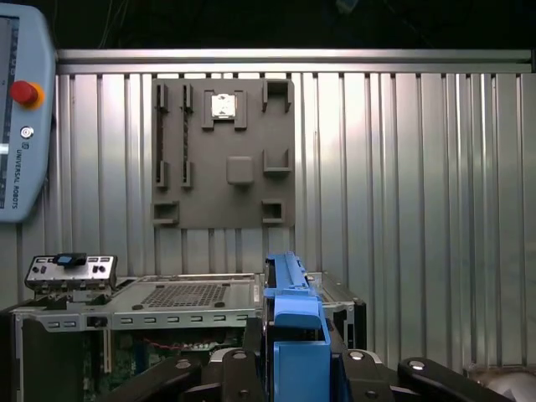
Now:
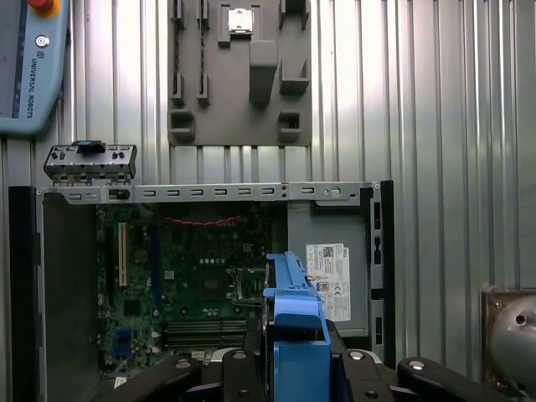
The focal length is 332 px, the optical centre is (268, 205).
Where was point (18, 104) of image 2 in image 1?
[3, 193]
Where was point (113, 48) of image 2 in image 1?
[98, 132]
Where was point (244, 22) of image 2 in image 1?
[228, 107]
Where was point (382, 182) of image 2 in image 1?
[355, 304]
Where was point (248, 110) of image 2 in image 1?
[231, 194]
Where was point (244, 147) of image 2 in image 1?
[228, 229]
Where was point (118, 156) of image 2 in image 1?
[98, 269]
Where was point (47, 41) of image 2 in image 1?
[32, 132]
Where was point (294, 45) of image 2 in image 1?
[277, 127]
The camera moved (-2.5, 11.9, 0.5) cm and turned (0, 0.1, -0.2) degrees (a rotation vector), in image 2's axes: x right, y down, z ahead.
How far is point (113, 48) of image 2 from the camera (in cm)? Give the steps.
Same point in image 1: (98, 132)
Lens distortion: small
With the camera's turn undone = (98, 132) rotated by (0, -0.1, 0.2) degrees = (98, 131)
Parallax in y = 131 − 48 = 83 px
Pixels from centre = 131 − 205 = -74 px
Depth = (focal length × move down − pixels from centre × move ahead) / parallax = (332 × 11.9 − (-74) × 0.5) / 83 = (3950.8 − (-37)) / 83 = 3987.8 / 83 = 48.0 cm
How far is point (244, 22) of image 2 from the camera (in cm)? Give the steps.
Same point in image 1: (228, 107)
Lens distortion: small
With the camera's turn undone = (228, 107) rotated by (0, -0.1, 0.2) degrees = (228, 107)
Parallax in y = 107 − 22 = 85 px
Pixels from centre = 107 − 205 = -98 px
Depth = (focal length × move down − pixels from centre × move ahead) / parallax = (332 × 11.9 − (-98) × 0.5) / 85 = (3950.8 − (-49)) / 85 = 3999.8 / 85 = 47.1 cm
